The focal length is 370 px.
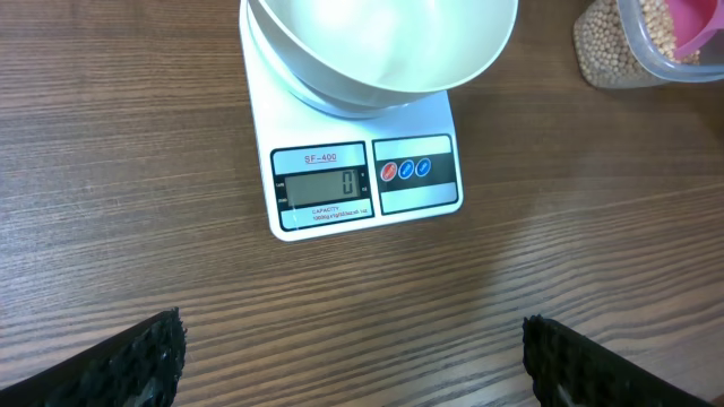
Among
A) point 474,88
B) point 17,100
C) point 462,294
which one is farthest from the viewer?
point 474,88

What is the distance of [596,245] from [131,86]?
16.18 inches

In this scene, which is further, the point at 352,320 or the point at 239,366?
the point at 352,320

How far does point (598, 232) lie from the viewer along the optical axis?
1.163ft

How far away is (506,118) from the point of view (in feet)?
1.105

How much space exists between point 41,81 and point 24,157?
4.8 centimetres

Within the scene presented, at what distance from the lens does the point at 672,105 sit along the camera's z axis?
41.9cm

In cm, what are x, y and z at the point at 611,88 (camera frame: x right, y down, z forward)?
(25.6, -12.0, 37.5)

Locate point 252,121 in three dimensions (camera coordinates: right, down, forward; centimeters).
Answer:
(-7.9, -5.9, 26.1)

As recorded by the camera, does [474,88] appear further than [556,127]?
No

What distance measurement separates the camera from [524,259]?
321mm

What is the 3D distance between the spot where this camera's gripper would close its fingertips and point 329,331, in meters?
0.175

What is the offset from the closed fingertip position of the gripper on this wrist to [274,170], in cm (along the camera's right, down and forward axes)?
(-5.7, -5.6, 14.7)

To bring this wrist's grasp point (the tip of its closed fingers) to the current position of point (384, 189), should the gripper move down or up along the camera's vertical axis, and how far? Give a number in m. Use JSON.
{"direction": "up", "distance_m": 0.045}

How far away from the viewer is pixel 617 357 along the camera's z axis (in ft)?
0.232

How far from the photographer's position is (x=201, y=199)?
0.800 feet

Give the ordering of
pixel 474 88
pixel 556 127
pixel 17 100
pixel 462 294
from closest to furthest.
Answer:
pixel 17 100 < pixel 462 294 < pixel 474 88 < pixel 556 127

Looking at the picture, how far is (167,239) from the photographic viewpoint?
23.4 cm

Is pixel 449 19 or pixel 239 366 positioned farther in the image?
pixel 449 19

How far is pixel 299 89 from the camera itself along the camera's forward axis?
0.238m

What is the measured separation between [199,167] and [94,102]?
7.5 cm

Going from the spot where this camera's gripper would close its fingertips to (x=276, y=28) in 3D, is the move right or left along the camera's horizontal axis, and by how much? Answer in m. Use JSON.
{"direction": "left", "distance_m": 0.041}

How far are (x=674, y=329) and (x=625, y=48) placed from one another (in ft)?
0.933

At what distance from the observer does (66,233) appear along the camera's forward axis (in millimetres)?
217

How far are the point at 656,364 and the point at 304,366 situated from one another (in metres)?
0.347

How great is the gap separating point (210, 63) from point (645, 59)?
0.352 meters

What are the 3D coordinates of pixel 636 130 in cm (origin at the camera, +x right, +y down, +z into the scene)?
(29.5, -8.0, 39.2)
